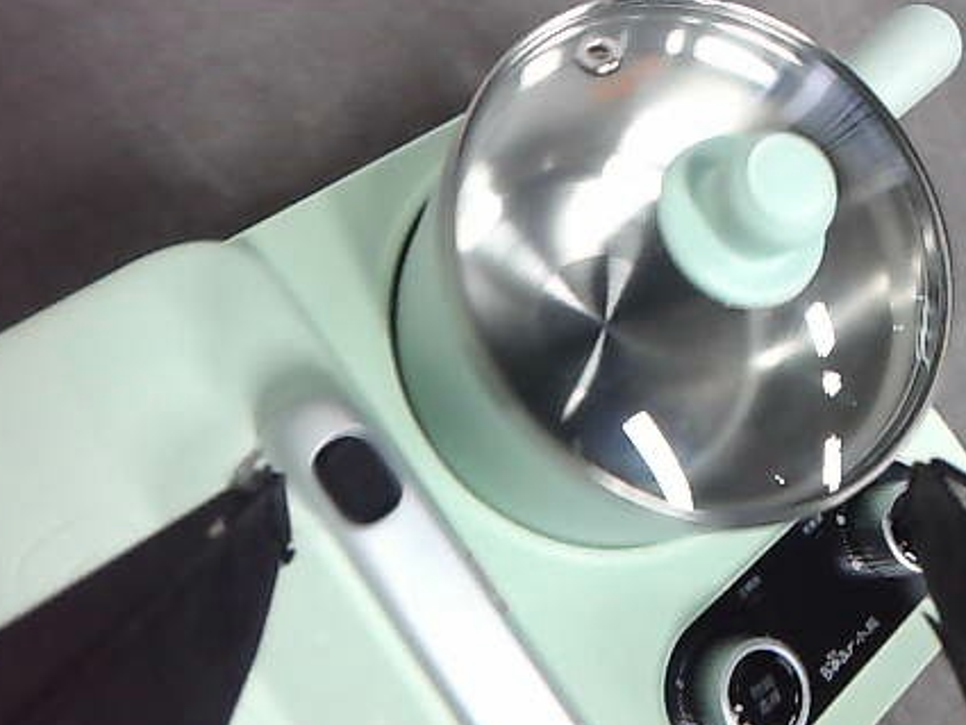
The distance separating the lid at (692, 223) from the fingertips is 15.2cm.
